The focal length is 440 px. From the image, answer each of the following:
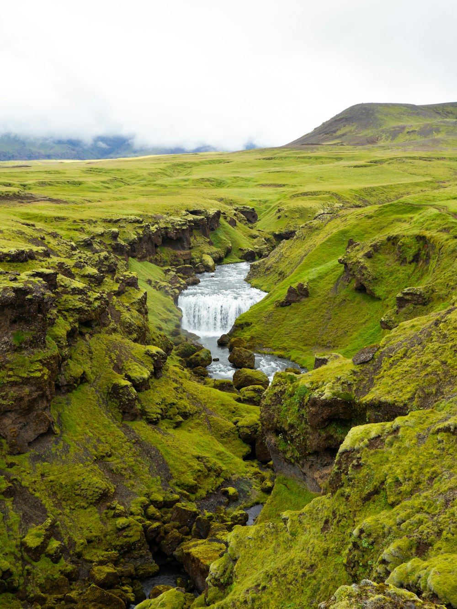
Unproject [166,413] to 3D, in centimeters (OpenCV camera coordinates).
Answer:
(-608, 1059, 4300)

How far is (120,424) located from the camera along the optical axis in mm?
39250

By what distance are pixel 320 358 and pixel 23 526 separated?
24185 millimetres

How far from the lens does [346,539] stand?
55.6 ft

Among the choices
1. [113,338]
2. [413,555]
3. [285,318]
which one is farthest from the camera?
[285,318]

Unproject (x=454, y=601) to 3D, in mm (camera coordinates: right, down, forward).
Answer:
(5679, 7449, 11070)

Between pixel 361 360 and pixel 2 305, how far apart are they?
1053 inches

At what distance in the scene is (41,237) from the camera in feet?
189

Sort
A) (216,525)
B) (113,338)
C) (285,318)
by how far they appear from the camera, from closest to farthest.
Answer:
(216,525) < (113,338) < (285,318)

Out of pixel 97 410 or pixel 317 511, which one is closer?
pixel 317 511

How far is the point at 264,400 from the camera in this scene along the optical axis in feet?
105

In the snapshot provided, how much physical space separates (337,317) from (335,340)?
14.3 ft

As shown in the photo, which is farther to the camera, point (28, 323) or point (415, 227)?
point (415, 227)

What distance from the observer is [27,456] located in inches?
1288

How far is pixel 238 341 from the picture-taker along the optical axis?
226 feet

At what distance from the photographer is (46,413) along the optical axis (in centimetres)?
3475

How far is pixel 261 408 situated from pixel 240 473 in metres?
10.8

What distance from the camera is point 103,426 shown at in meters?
38.1

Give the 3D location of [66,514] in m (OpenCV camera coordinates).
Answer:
(-11.49, 14.87, 31.22)

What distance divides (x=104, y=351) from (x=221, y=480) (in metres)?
16.8

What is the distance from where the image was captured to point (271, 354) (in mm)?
66625

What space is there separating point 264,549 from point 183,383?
29.6 metres

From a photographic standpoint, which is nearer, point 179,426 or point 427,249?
point 179,426
